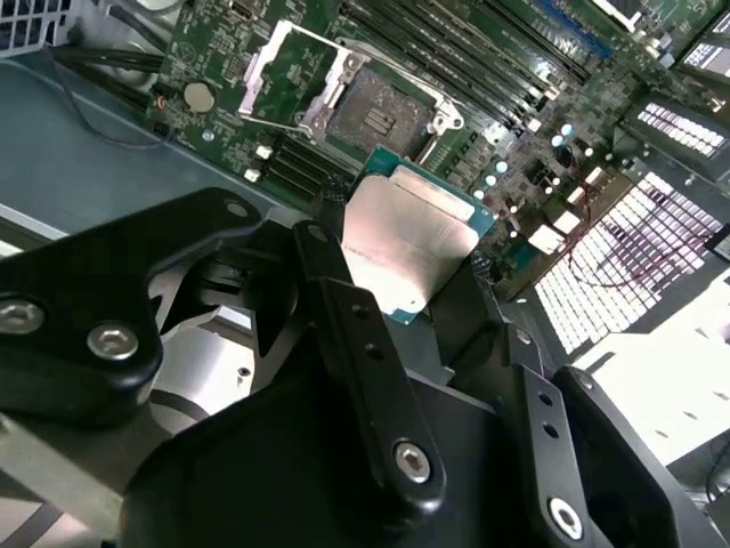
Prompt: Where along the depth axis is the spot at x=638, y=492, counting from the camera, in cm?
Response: Around 8.5 centimeters.

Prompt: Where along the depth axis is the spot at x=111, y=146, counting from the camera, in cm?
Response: Around 28.7 centimeters.

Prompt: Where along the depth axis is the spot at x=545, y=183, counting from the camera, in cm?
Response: Around 33.9 centimeters.

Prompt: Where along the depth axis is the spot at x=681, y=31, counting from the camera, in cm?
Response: Around 28.4 centimeters.

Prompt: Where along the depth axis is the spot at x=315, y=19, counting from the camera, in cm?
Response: Around 28.4 centimeters.

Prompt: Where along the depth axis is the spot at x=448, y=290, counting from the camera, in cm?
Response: Around 14.9 centimeters.

